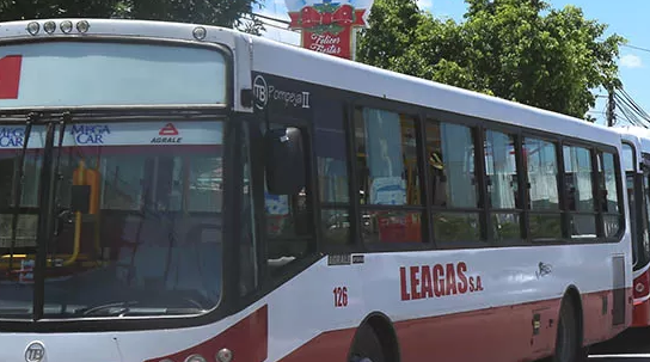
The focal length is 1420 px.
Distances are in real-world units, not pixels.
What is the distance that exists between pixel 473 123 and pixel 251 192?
454 centimetres

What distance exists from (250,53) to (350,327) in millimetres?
2275

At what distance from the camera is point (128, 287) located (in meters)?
8.72

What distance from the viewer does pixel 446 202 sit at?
482 inches

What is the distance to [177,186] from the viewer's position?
348 inches

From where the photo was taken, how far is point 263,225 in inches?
359

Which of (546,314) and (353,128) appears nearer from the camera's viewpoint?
(353,128)

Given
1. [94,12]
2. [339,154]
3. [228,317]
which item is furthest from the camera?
[94,12]

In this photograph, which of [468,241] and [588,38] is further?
[588,38]

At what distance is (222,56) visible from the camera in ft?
29.5

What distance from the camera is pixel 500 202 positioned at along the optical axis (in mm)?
13550

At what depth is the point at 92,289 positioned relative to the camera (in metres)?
8.76

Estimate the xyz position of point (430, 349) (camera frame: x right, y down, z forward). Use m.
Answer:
(0.87, 1.39, 11.67)

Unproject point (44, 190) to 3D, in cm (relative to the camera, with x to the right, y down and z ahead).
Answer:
(-174, 6, 891)

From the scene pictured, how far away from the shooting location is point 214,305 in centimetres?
867

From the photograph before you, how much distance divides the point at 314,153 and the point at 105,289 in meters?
1.97

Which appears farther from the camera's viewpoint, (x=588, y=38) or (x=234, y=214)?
(x=588, y=38)

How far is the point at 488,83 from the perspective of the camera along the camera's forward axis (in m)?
37.5

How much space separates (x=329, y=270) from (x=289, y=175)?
3.98 ft

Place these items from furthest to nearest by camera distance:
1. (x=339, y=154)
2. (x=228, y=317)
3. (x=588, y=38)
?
(x=588, y=38), (x=339, y=154), (x=228, y=317)

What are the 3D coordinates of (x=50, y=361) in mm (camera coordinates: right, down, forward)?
(-1671, 1101, 8699)

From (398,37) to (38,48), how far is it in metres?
30.5

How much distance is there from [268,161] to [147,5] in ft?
33.7
